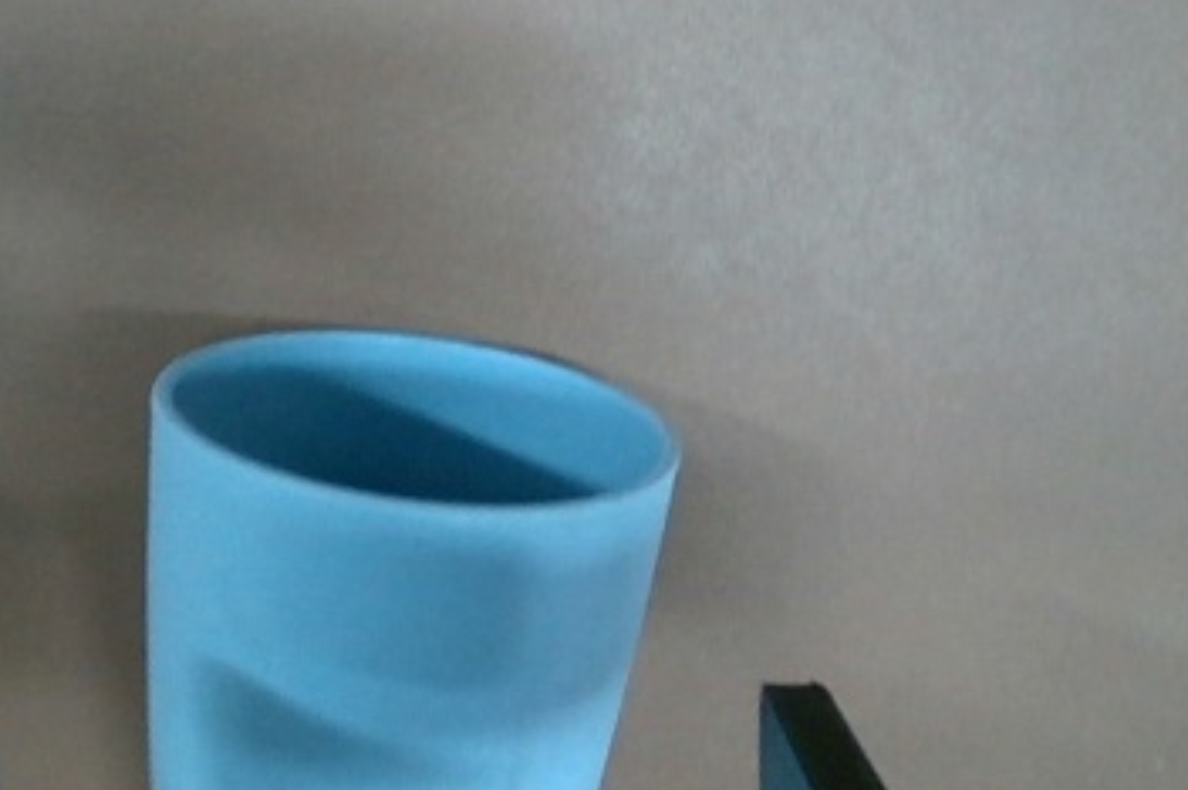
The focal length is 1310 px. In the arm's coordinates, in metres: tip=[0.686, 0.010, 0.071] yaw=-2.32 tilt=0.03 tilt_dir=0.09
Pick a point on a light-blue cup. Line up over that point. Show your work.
Light-blue cup: pixel (406, 528)
Where the gripper would land: (381, 694)
Error right in the picture ~ 0.004 m
Error up in the picture ~ 0.023 m
Picture right, in the arm's axes = (cos(yaw), sin(yaw)) = (cos(-2.32), sin(-2.32)) = (-0.681, -0.732)
Picture up, in the arm's axes = (-sin(yaw), cos(yaw)) = (0.732, -0.681)
Move = error right * picture right + error up * picture up = 0.004 * (-0.681, -0.732) + 0.023 * (0.732, -0.681) = (0.014, -0.019) m
Target = tip + move = (0.686, 0.010) + (0.014, -0.019) = (0.700, -0.009) m
Length of the move = sqrt(0.014**2 + (-0.019)**2) = 0.024 m
Lined up to begin with (within 0.02 m)? 0.024 >= 0.02, so no
